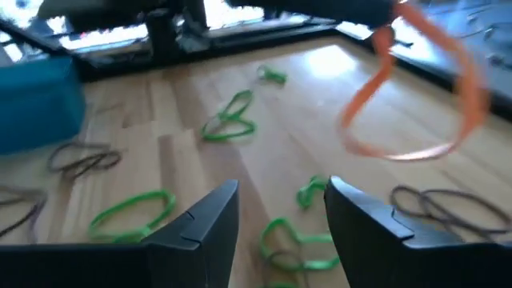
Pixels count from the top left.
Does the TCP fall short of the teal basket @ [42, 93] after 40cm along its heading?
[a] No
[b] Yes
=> [a]
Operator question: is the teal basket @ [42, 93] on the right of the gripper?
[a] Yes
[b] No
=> [b]
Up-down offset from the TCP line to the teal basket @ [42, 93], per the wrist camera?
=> Up by 0.7cm.
